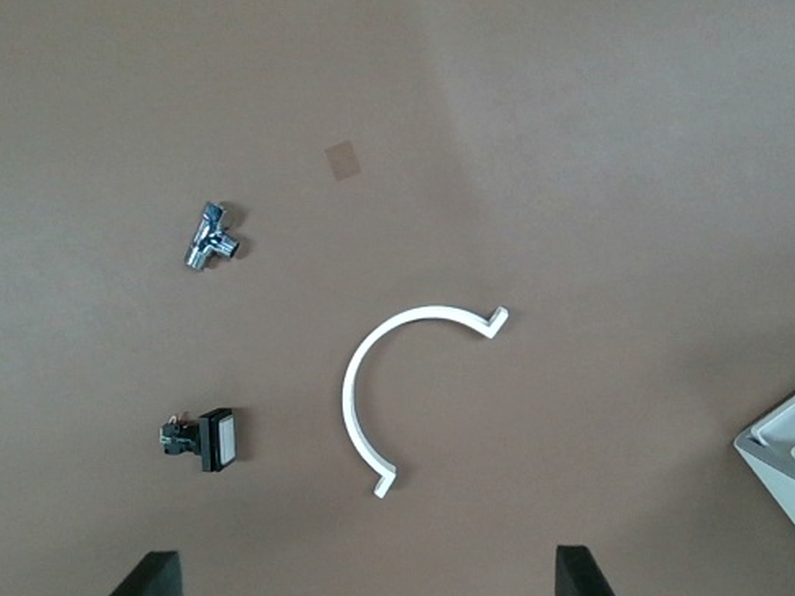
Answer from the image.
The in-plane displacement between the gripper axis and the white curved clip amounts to 0.8 inches to the right and 1.4 inches up.
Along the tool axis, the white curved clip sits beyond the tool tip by 15.6 inches.
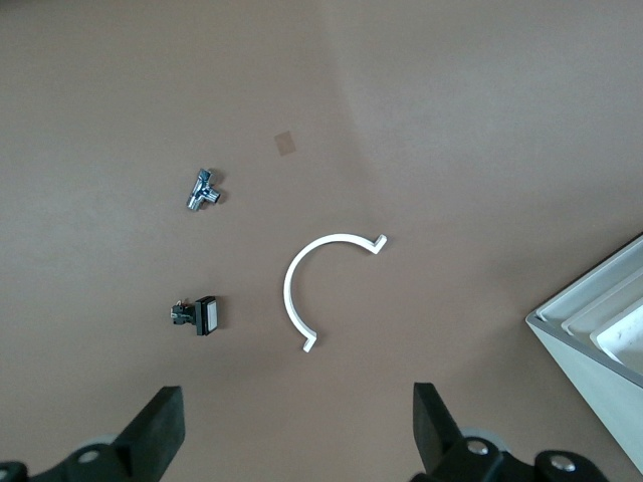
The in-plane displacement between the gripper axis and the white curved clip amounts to 3.0 inches to the right and 1.1 inches up.
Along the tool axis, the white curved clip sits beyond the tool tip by 15.1 inches.
